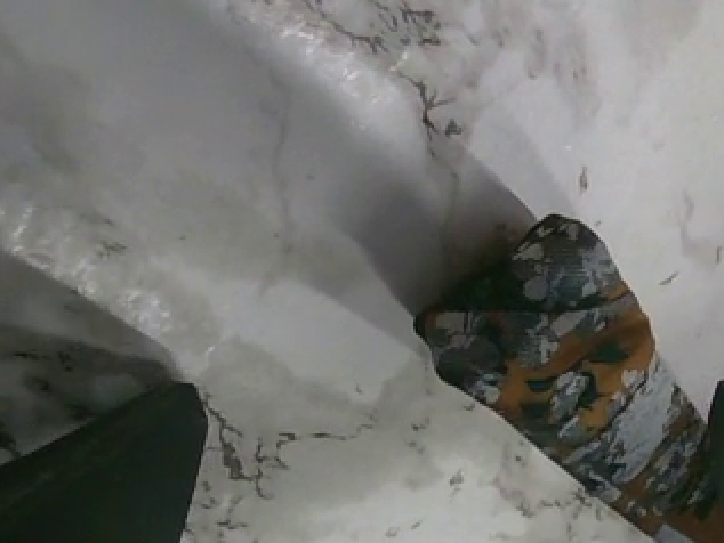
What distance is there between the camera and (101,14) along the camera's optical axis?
4.68 inches

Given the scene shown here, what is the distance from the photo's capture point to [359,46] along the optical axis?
14.1cm

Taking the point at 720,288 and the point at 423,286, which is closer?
the point at 423,286

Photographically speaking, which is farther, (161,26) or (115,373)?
(115,373)

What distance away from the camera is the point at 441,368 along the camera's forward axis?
0.500 feet

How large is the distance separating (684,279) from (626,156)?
56 mm

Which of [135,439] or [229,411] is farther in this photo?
[229,411]

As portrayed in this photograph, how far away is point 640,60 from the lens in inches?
6.96

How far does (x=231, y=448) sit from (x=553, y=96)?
9.0cm

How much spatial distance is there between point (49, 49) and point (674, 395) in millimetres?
175

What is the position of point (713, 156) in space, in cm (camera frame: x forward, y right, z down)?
(20.8, 8.5, -2.8)

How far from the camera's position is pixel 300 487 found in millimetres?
189

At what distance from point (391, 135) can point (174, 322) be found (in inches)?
1.85

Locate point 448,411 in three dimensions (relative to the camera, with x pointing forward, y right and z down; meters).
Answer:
(0.203, 0.020, 0.032)

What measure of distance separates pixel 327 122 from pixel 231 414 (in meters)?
0.06

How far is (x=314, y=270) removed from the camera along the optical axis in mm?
160

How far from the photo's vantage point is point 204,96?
132 millimetres

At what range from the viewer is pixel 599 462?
212mm

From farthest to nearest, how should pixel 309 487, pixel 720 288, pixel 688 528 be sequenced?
pixel 688 528
pixel 720 288
pixel 309 487

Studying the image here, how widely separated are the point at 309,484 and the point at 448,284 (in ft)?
0.17

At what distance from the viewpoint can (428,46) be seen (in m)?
0.15

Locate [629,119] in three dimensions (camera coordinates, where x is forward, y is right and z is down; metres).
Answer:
(0.184, 0.056, -0.032)

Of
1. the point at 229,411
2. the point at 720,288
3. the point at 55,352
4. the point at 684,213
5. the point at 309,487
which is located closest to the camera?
the point at 55,352
